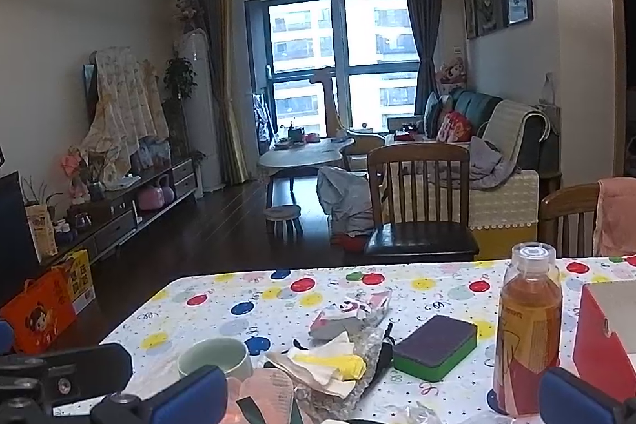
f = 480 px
Is the gripper opening of 5cm wide enough to fit around the juice bottle?
Options: Yes | No
No

Identify the direction, left or right, in which the juice bottle must move to be horizontally centred in the picture.
Options: left | right
left

